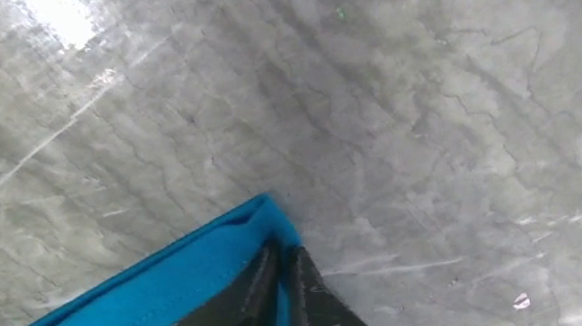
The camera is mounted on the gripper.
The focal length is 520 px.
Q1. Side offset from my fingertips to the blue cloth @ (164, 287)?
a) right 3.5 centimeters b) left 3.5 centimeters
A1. b

